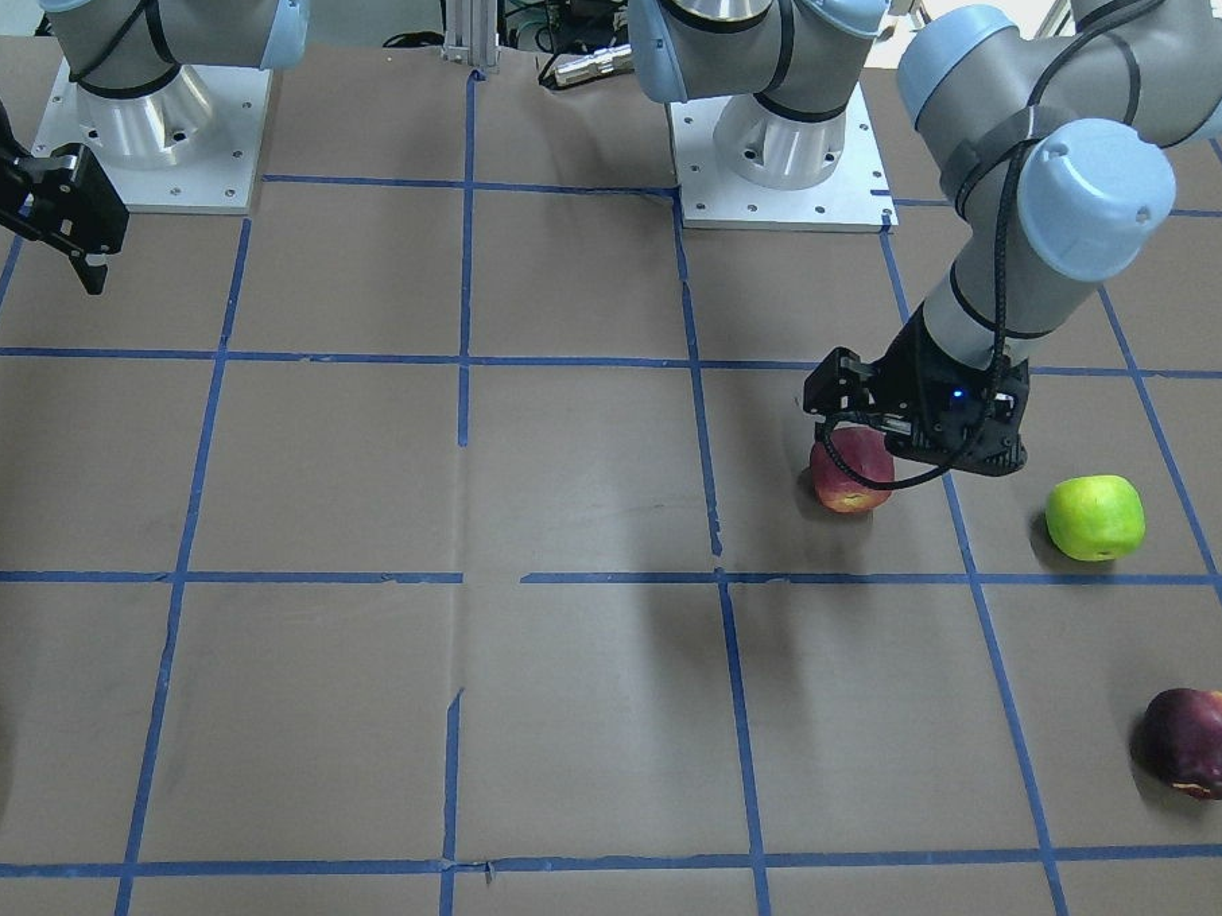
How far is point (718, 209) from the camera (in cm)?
107.7
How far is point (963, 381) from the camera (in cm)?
61.6
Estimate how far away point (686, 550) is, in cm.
87.4
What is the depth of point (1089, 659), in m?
0.843
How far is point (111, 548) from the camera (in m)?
0.853
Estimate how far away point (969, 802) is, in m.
0.774
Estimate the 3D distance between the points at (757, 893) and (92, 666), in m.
0.578
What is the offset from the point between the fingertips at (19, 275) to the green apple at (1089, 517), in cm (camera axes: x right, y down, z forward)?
80.8, 17.0, 27.2
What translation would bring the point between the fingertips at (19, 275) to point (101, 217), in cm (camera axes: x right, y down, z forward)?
7.7, -2.1, -5.9
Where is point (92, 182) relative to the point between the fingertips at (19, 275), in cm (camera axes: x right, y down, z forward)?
7.6, -3.8, -6.8
